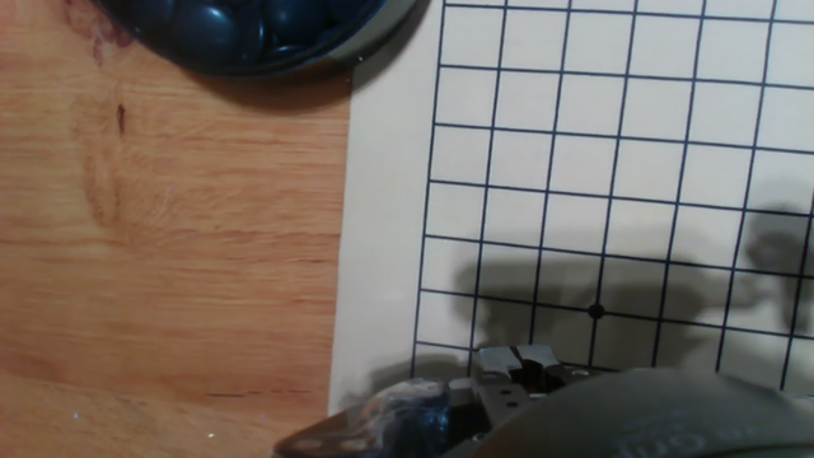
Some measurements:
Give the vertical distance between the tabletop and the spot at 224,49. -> 4.0 centimeters
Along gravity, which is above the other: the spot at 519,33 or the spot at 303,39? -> The spot at 303,39
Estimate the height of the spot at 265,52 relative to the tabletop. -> 4.0 centimeters
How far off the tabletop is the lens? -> 23.4 centimeters
